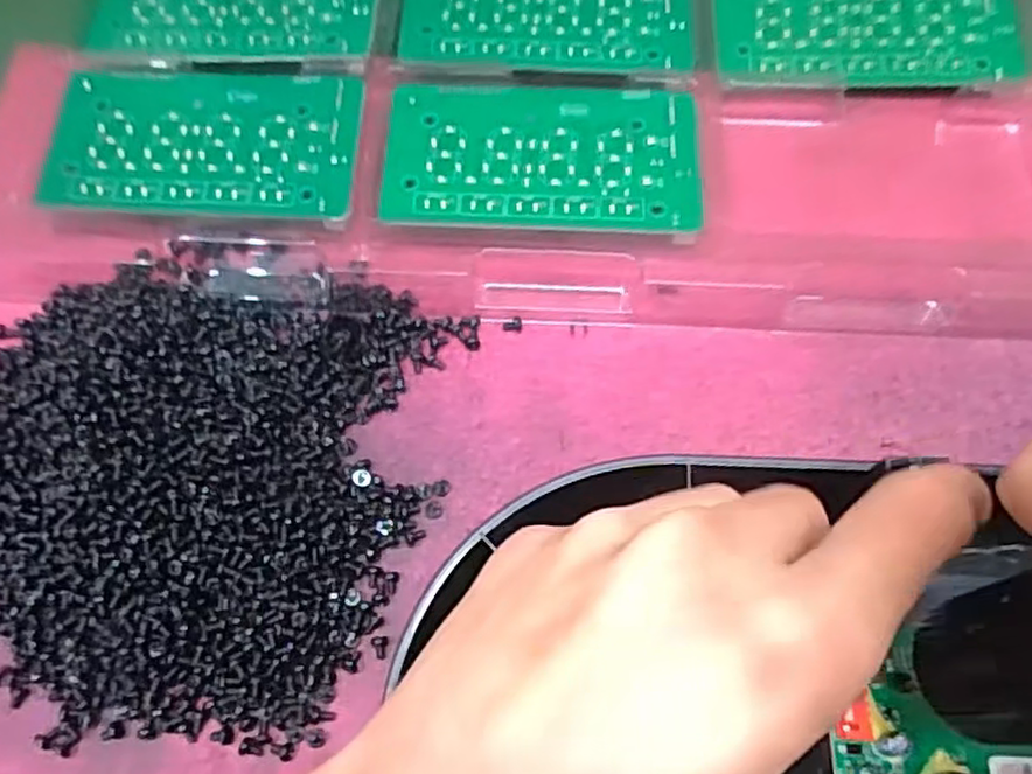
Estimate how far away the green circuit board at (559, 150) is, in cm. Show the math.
Edge pixels: (385, 152), (700, 164)
Physical size ≈ 10.8 cm
Apparent size = √((700 − 385)² + (164 − 152)²) = 315 px
Focal length ≈ 800 px
Depth = focal length × physical size / apparent size = 800 × 10.8 / 315 = 27.4 cm
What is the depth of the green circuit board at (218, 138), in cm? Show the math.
Edge pixels: (50, 140), (355, 152)
Physical size ≈ 10.6 cm
Apparent size = √((355 − 50)² + (152 − 140)²) = 305 px
Depth = focal length × physical size / apparent size = 800 × 10.6 / 305 = 27.8 cm
